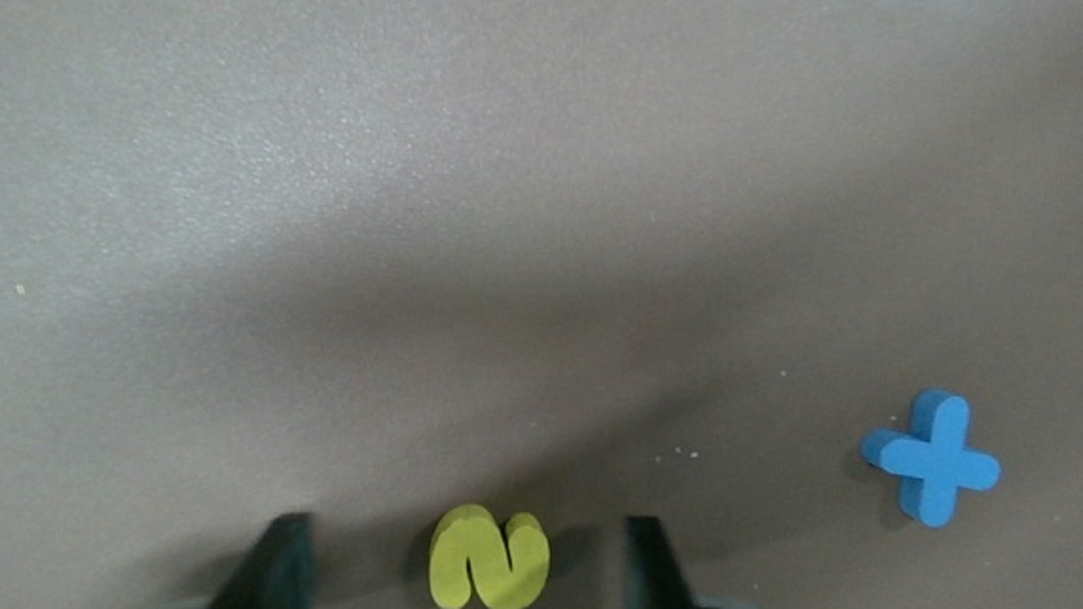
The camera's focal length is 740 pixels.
the yellow letter at (509,570) width across: 0.024m
lens-to-yellow letter at (509,570) distance: 0.151m
